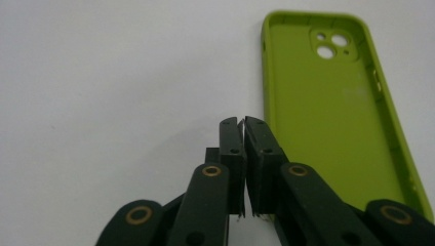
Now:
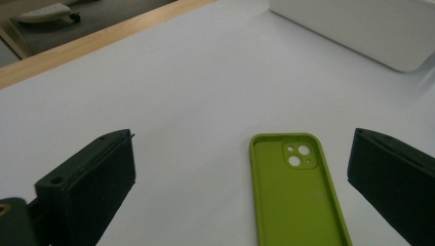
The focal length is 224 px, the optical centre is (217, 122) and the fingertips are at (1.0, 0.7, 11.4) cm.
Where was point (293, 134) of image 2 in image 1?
[328, 15]
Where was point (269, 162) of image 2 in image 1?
[289, 50]
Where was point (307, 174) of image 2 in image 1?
[343, 68]
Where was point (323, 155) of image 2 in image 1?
[372, 43]
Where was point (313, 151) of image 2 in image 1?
[353, 41]
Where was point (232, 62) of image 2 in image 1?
out of view
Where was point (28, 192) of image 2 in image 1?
out of view
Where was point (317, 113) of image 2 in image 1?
out of view
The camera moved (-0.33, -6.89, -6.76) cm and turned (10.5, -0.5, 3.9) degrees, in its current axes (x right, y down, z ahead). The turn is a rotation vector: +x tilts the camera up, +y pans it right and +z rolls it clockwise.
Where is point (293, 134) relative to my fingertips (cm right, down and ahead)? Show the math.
Match in image 1: (328, 15)
Lens distortion: small
Without the rotation = (328, 15) rotated by (-10.5, 0.5, -3.9) degrees = (317, 55)
Parallax in y = 55 − 134 = -79 px
Pixels from centre = 55 − 122 = -67 px
Depth = (focal length × move down − pixels from centre × move ahead) ÷ parallax = (224 × (-6.89) − (-67) × (-6.76)) ÷ (-79) = (-1543.36 − 452.92) ÷ (-79) = -1996.28 ÷ (-79) = 25.3 cm
Right of the camera = (x − centre x) × depth ÷ focal length = (293 − 217) × 25.3 ÷ 224 = 8.6 cm
Down from the camera = (y − centre y) × depth ÷ focal length = (134 − 122) × 25.3 ÷ 224 = 1.4 cm
From the fingertips = (right, down, depth) − fingertips = (8.6, 1.4, 25.3) − (1.0, 0.7, 11.4) = (7.6, 0.7, 13.9) cm
Would closing now pinch that exact spot? no
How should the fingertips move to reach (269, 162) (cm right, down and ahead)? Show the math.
Match in image 1: (289, 50)
Lens distortion: small
Without the rotation = (289, 50) rotated by (-10.5, 0.5, -3.9) degrees = (285, 89)
Parallax in y = 89 − 162 = -73 px
Pixels from centre = 89 − 122 = -33 px
Depth = (focal length × move down − pixels from centre × move ahead) ÷ parallax = (224 × (-6.89) − (-33) × (-6.76)) ÷ (-73) = (-1543.36 − 223.08) ÷ (-73) = -1766.44 ÷ (-73) = 24.2 cm
Right of the camera = (x − centre x) × depth ÷ focal length = (269 − 217) × 24.2 ÷ 224 = 5.6 cm
Down from the camera = (y − centre y) × depth ÷ focal length = (162 − 122) × 24.2 ÷ 224 = 4.3 cm
From the fingertips = (right, down, depth) − fingertips = (5.6, 4.3, 24.2) − (1.0, 0.7, 11.4) = (4.6, 3.6, 12.8) cm
Would closing now pinch that exact spot? no
